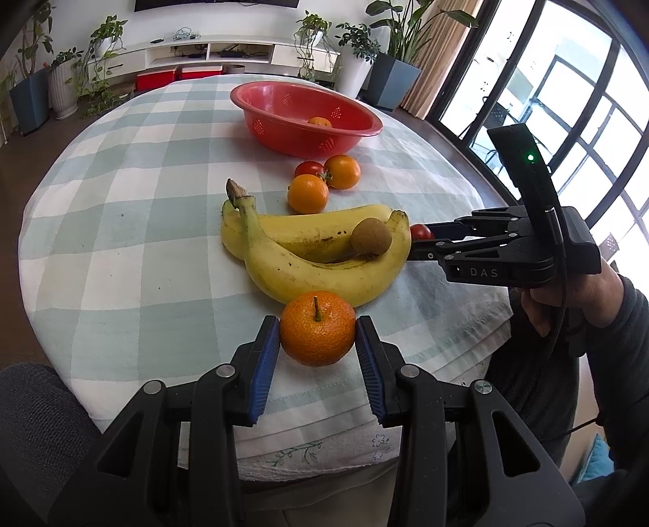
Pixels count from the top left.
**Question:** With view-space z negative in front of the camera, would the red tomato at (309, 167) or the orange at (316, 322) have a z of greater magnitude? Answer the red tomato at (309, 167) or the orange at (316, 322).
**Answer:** The red tomato

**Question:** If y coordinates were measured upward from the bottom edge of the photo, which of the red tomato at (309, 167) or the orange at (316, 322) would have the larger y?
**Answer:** The red tomato

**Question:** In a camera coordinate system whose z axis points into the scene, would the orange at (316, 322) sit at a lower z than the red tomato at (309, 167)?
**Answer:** Yes

